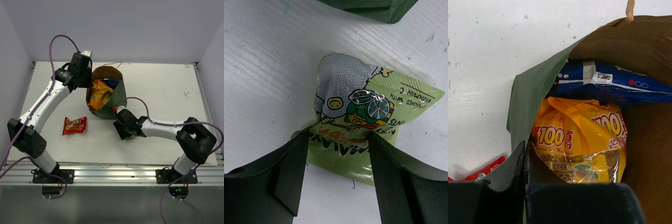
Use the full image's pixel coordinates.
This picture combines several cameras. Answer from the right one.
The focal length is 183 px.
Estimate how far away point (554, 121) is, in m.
0.18
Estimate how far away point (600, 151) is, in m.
0.18
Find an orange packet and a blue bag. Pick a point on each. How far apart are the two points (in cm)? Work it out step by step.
Orange packet: pixel (580, 135), depth ≈ 17.6 cm
Blue bag: pixel (608, 84), depth ≈ 18.2 cm
Offset in the image plane ≈ 5.9 cm
Depth offset = 18.2 − 17.6 = 0.6 cm
Distance = √(offset in the image plane² + depth offset²) = √(5.9² + 0.6²) = 5.9 cm
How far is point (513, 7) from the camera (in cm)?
36.3
